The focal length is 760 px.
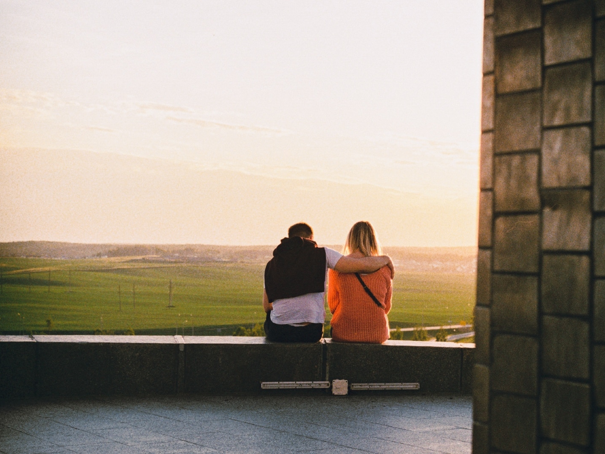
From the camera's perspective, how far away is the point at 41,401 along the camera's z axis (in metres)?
6.25

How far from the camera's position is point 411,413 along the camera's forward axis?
6245 mm

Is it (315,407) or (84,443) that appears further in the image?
(315,407)

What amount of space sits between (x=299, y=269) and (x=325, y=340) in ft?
2.48

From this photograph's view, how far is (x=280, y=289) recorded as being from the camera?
22.8ft

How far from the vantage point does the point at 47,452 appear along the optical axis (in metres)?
4.67

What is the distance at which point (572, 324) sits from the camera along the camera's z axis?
2.13 m

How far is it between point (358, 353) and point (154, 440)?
2464 mm

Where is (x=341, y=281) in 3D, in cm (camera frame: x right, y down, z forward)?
(36, 50, 708)

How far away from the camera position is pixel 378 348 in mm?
7022

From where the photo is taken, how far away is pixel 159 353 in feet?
21.7

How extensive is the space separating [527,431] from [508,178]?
753mm

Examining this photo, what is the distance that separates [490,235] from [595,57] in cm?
59

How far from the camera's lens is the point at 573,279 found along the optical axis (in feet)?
6.99

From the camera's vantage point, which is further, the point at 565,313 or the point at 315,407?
the point at 315,407

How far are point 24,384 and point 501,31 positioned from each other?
17.5 ft

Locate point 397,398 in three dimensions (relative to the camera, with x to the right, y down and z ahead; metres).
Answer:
(0.86, 1.55, 6.87)

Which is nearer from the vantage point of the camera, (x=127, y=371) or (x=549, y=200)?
(x=549, y=200)

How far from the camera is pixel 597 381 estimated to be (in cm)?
209

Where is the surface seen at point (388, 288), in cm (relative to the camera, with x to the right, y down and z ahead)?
(82, 58, 717)

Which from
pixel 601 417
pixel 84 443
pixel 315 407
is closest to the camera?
pixel 601 417

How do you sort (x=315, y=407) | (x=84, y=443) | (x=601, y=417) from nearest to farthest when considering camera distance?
(x=601, y=417) → (x=84, y=443) → (x=315, y=407)

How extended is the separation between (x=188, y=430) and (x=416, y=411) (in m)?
2.00
